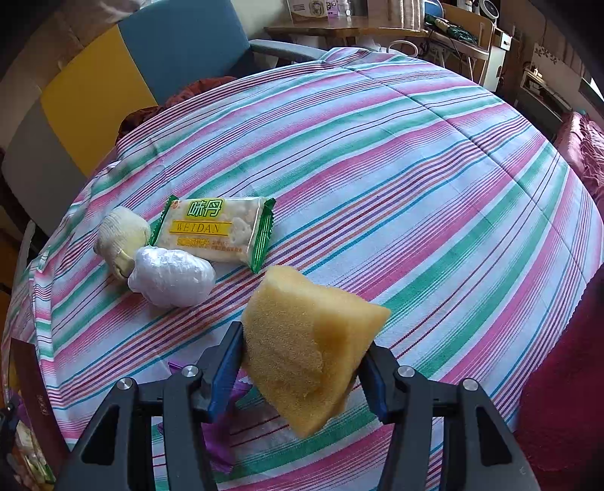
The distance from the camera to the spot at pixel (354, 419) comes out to 0.11m.
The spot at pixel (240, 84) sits 0.29m from the camera.
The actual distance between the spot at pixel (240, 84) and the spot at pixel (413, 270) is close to 0.38m.
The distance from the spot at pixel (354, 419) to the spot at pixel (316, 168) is 0.19m.
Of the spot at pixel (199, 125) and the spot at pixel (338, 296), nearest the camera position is the spot at pixel (338, 296).
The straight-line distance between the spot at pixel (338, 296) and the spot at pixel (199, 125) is 0.31m.
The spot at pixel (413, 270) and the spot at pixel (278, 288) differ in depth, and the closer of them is the spot at pixel (278, 288).
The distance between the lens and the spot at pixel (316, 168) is 0.19m.
